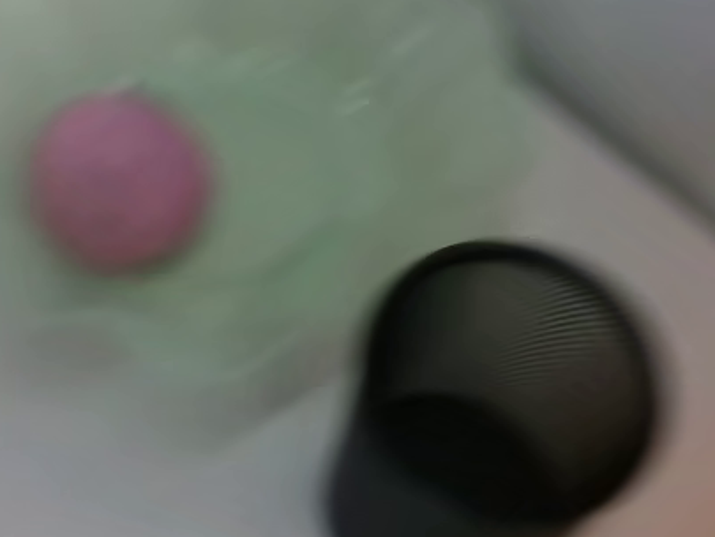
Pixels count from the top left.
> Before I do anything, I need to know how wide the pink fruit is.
I'd say 0.064 m.
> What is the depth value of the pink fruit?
Close to 0.363 m.
